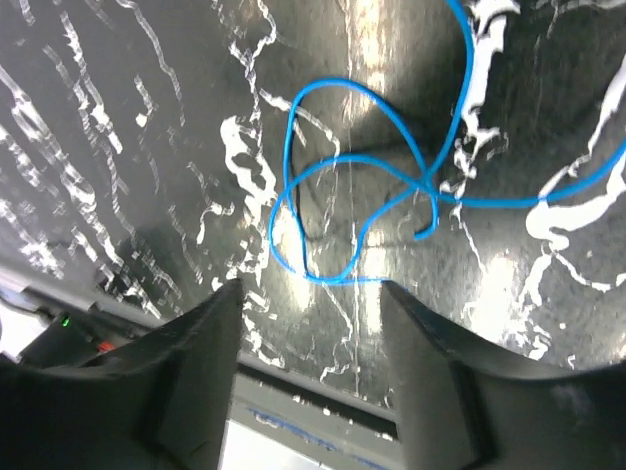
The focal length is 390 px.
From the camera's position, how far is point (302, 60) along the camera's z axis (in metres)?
0.138

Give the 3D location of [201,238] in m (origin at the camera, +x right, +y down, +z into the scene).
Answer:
(-0.068, 0.002, 0.240)

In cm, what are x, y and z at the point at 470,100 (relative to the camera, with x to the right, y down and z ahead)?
(4.9, -4.2, 12.1)

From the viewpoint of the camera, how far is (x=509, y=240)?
0.477 feet

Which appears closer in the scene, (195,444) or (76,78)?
(195,444)

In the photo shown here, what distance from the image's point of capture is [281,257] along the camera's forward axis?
8.48 inches

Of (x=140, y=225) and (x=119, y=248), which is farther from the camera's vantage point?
(x=119, y=248)

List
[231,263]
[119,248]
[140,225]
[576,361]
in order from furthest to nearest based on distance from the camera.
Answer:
1. [119,248]
2. [140,225]
3. [231,263]
4. [576,361]

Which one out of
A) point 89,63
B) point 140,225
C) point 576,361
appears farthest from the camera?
point 140,225

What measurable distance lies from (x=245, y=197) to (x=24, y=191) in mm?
231

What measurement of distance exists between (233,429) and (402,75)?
1.465ft

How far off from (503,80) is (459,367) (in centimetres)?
8.7

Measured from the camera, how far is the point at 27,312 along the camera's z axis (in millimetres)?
495

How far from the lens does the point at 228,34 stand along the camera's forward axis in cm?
14.5

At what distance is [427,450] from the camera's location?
88mm

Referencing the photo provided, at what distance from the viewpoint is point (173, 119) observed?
0.186 metres

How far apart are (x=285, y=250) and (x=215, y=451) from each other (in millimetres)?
116

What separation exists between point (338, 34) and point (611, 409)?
123 millimetres

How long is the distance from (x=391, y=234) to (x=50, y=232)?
0.319 meters

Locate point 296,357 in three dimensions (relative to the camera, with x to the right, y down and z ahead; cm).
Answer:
(-1.2, 8.8, 28.1)

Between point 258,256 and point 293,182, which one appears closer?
point 293,182

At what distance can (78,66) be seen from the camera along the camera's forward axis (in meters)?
0.193

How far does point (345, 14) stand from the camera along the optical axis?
0.122 meters
